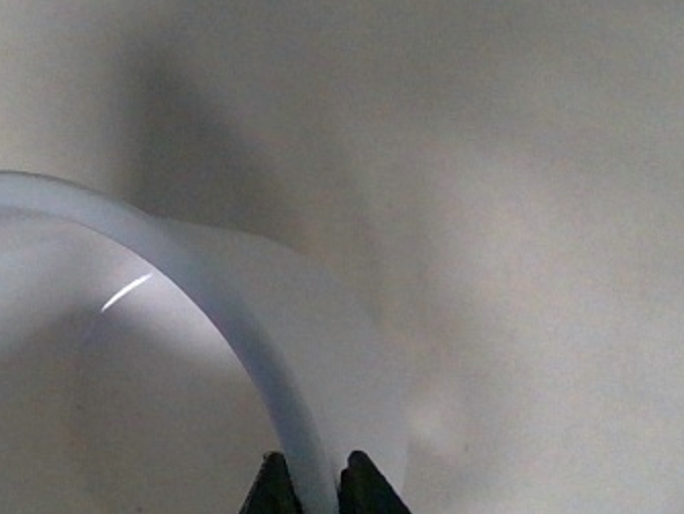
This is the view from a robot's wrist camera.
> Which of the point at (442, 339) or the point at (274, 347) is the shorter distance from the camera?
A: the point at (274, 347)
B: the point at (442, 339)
A: the point at (274, 347)
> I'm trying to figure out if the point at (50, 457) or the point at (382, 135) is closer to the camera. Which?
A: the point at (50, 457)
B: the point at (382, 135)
A: the point at (50, 457)
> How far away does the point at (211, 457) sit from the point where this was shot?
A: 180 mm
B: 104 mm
A: 180 mm
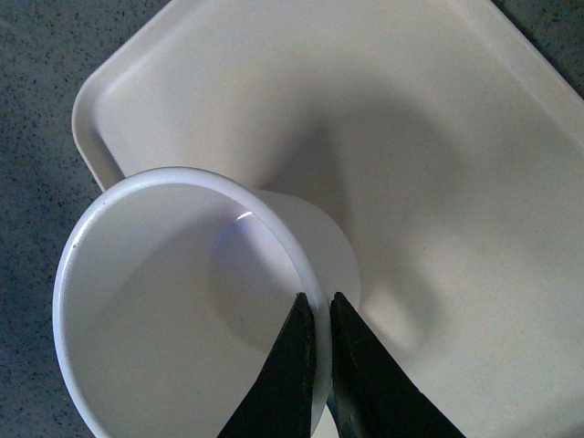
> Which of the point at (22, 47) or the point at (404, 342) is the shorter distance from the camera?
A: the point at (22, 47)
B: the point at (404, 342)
B: the point at (404, 342)
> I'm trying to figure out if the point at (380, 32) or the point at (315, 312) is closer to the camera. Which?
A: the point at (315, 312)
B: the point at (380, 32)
A: the point at (315, 312)
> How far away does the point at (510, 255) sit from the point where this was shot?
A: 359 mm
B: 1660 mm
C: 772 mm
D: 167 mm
D: 167 mm
